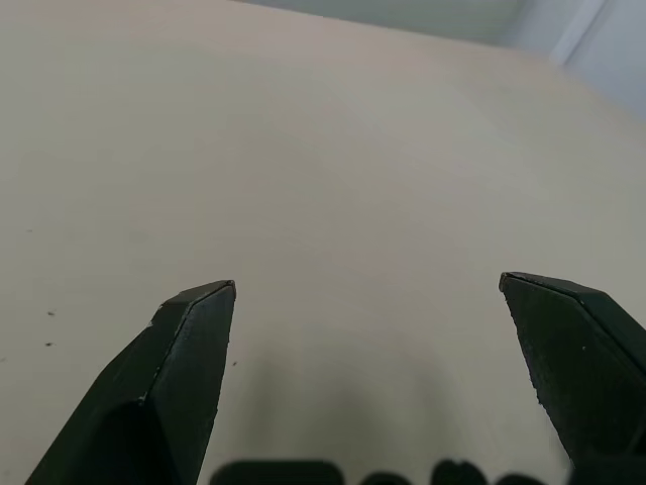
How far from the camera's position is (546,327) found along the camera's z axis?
0.082 m

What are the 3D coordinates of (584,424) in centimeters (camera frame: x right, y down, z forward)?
(4.7, 3.2, 7.1)

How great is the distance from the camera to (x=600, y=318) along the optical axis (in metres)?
0.070

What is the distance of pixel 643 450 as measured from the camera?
0.201ft

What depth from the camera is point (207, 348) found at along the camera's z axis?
0.081 m

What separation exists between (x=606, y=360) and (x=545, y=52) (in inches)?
44.86

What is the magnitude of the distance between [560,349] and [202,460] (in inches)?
2.88

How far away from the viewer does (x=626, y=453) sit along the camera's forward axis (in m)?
0.062

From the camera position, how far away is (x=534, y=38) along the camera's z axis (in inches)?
38.20

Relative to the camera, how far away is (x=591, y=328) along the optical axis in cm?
6.9

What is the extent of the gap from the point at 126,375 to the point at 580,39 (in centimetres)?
117.8

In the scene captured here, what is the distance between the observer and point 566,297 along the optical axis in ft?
0.253

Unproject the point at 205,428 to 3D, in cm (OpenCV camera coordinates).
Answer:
(-2.3, 3.6, 7.8)

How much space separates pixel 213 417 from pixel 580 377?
0.238ft

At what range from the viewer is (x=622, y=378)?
0.206 ft

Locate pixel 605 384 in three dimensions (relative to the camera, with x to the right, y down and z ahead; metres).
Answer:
(0.048, 0.023, 0.066)
